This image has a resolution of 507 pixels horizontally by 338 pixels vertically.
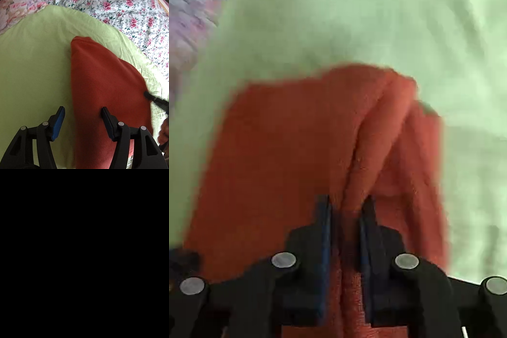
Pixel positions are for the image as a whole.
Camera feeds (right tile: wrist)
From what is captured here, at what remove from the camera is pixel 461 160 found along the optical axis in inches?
7.02

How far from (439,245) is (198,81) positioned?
47.4 centimetres

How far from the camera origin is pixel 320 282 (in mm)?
79

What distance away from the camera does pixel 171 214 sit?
0.387 metres

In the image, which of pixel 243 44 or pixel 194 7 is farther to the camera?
pixel 194 7

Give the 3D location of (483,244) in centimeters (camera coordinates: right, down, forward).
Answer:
(8.5, 4.8, 15.8)

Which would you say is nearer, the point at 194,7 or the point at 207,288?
the point at 207,288

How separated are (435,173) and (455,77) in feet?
0.272

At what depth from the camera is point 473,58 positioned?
0.590 feet

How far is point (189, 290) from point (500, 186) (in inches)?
6.67

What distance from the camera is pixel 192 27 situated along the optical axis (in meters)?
0.471

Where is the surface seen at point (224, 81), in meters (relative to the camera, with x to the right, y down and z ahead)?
(-0.167, -0.123, 0.395)

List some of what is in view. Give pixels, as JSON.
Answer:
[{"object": "red garment", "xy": [296, 147]}]

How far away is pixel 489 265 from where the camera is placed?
0.153 meters

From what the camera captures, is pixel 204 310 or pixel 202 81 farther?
pixel 202 81

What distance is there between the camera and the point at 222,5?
0.460m

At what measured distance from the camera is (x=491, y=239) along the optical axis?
158 mm
